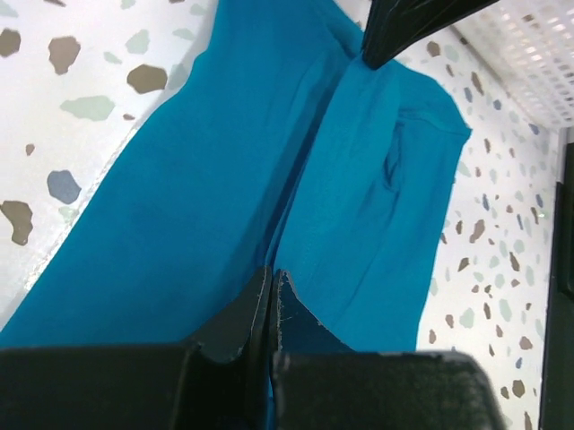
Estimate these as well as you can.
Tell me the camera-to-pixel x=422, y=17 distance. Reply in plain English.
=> It's 196 mm away.
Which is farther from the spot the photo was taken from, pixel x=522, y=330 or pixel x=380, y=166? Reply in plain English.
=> It's pixel x=522, y=330.
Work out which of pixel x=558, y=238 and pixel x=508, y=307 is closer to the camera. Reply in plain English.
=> Closer: pixel x=508, y=307
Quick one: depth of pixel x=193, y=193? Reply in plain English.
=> The camera is 180 mm from pixel x=193, y=193.
